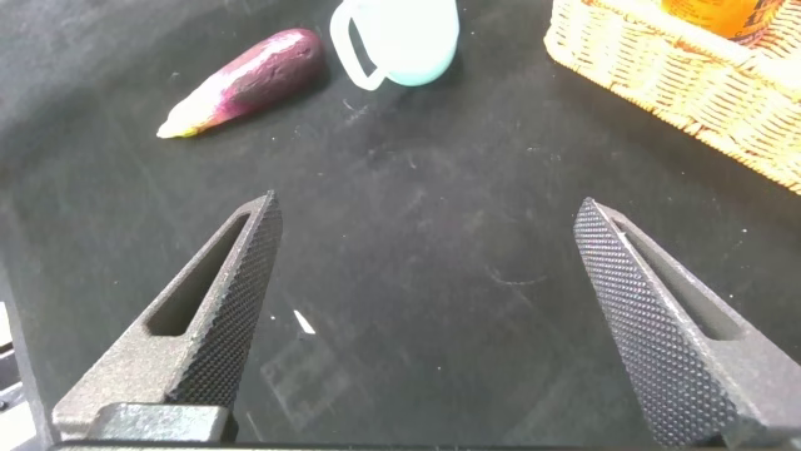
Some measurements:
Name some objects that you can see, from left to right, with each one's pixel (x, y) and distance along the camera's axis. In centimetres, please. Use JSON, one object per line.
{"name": "purple eggplant", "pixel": [279, 67], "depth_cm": 33.1}
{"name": "light blue mug", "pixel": [411, 43], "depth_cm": 28.6}
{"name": "wicker basket", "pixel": [744, 103], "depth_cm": 21.5}

